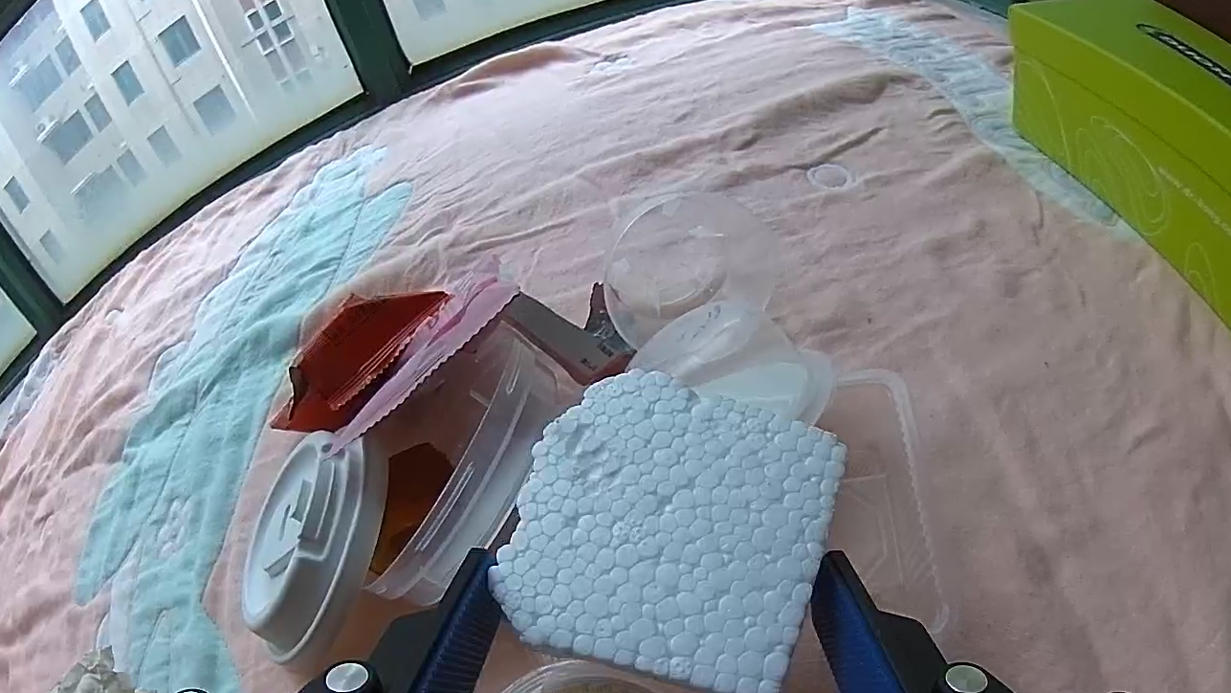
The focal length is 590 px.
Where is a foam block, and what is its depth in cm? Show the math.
Location: (664, 549)
Endpoints: (523, 487), (815, 574)
Size in the image = √((815 - 523)² + (574 - 487)²) = 305 px
Physical size ≈ 6.1 cm
Depth = focal length × physical size / size in the image = 590 × 6.1 / 305 = 11.8 cm
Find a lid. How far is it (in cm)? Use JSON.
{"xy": [318, 524], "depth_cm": 15.4}
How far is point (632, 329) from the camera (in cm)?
23.8
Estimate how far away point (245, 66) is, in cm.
45.4
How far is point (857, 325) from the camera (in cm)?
21.9
